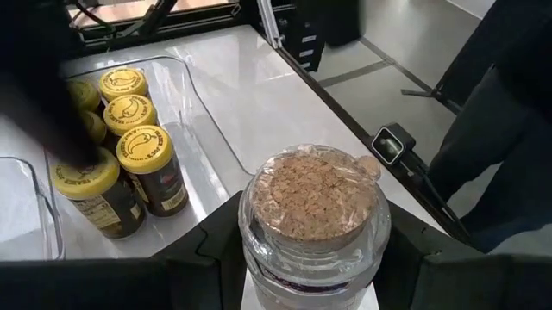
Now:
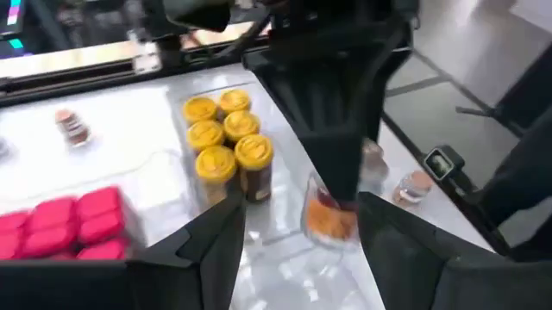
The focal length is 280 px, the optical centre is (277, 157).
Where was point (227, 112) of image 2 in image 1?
[109, 98]
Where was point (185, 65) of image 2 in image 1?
[80, 45]
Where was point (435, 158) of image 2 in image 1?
[385, 141]
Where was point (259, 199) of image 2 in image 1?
[169, 209]
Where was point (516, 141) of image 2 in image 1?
[454, 117]
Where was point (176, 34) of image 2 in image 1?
[55, 3]
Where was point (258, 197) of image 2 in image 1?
[167, 208]
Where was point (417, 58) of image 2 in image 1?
[364, 45]
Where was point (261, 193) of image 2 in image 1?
[170, 201]
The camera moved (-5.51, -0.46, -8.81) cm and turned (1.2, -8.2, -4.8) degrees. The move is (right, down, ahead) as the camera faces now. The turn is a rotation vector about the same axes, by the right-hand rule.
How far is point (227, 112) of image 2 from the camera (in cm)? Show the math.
In image 1: (109, 98)
Lens distortion: small
With the camera's turn undone = (109, 98) rotated by (-1.2, 8.2, 4.8) degrees = (165, 97)
Shift in x = 165 - 227 = -62 px
Pixels from centre = 165 - 277 = -112 px
Depth = (focal length * move right - pixels from centre * move ahead) / shift = (280 * (-5.51) - (-112) * (-8.81)) / (-62) = (-1542.8 - 986.72) / (-62) = -2529.52 / (-62) = 40.8 cm
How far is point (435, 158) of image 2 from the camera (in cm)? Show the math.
In image 1: (385, 141)
Lens distortion: small
With the camera's turn undone = (385, 141) rotated by (-1.2, 8.2, 4.8) degrees = (435, 157)
Shift in y = 157 - 158 = -1 px, too small to triangulate
Depth ≈ 46.9 cm
